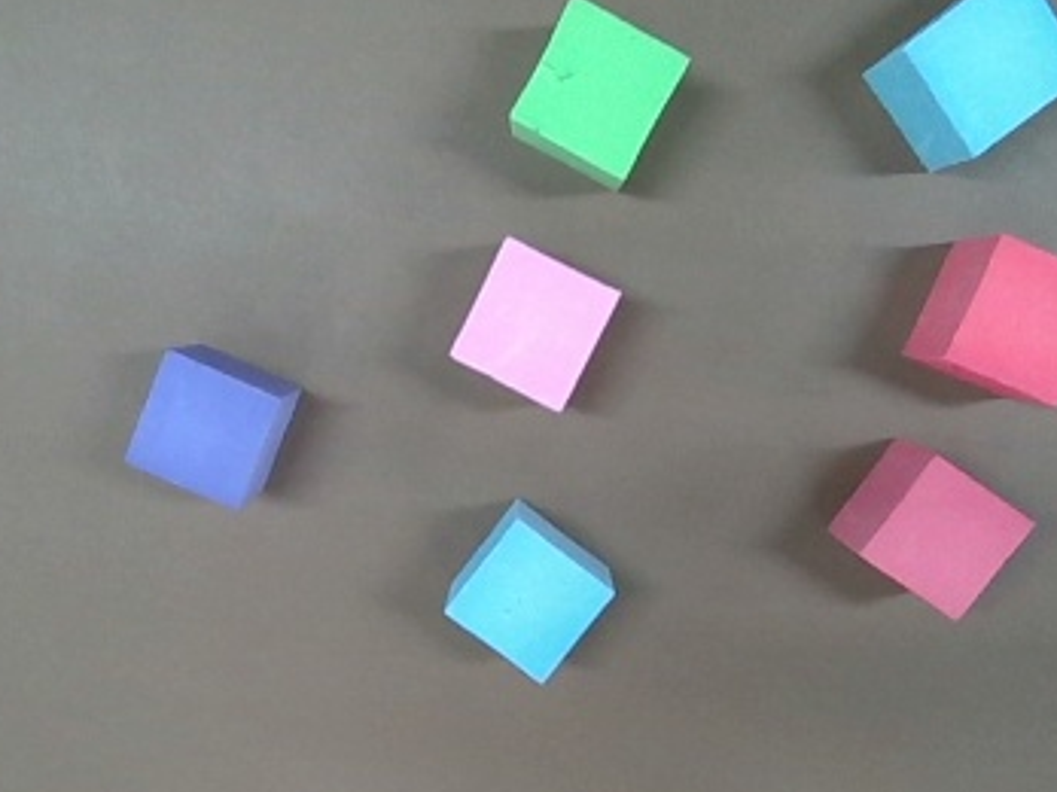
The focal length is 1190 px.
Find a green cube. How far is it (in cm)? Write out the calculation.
Location: (598, 89)
Edges: (560, 159), (633, 25)
Size in the image = sqrt((633 - 560)^2 + (159 - 25)^2) = 153 px
True size ≈ 6.5 cm
Distance = focal length * true size / size in the image = 1190 * 6.5 / 153 = 50.6 cm
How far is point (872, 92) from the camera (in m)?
0.578
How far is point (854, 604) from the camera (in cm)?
62.9
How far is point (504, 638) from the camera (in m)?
0.580
